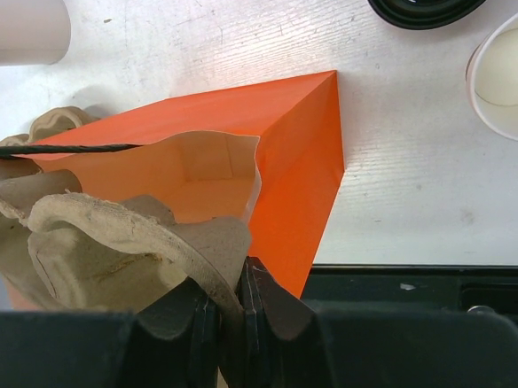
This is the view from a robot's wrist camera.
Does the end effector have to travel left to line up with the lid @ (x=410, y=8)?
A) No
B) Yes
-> A
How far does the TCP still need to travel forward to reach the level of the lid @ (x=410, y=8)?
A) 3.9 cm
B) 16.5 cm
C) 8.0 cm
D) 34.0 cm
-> B
